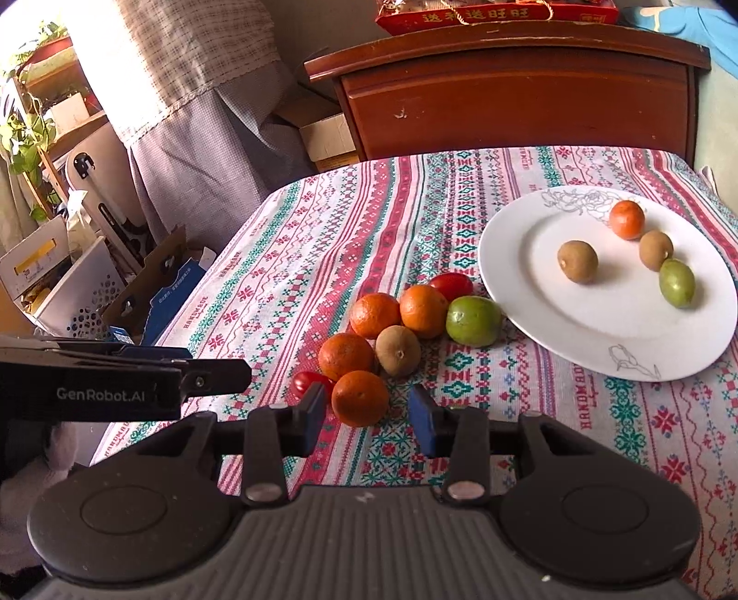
Measuring horizontal pixel position from the image's left edge, is the orange at column 360, row 399 nearer to that edge than the green fruit at column 475, row 317?
(A) yes
(B) no
(A)
If x increases rightward in the image, is the image x of the orange at column 360, row 399 minus the image x of the green fruit at column 475, row 317 negative or positive?
(A) negative
(B) positive
(A)
To move the white plate at column 616, row 326 off the picture by the shortest route, should it be slid left or right?
(A) left
(B) right
(B)
